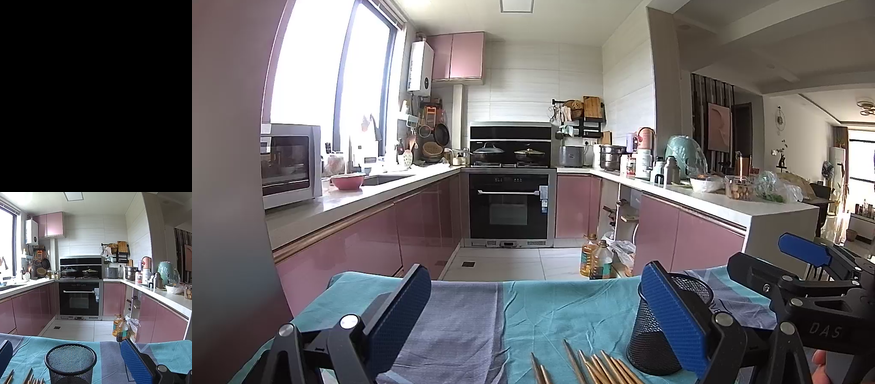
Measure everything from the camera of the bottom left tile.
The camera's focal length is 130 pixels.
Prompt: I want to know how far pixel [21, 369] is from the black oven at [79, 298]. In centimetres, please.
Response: Close to 221 centimetres.

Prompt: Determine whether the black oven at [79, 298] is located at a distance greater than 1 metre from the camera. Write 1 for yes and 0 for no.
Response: 1

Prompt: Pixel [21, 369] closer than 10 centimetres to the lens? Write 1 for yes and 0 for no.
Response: 0

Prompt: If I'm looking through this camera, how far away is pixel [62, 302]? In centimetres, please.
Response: It's 247 centimetres away.

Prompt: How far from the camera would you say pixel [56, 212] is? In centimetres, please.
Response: It's roughly 250 centimetres from the lens.

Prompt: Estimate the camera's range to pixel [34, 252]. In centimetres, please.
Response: It's about 261 centimetres away.

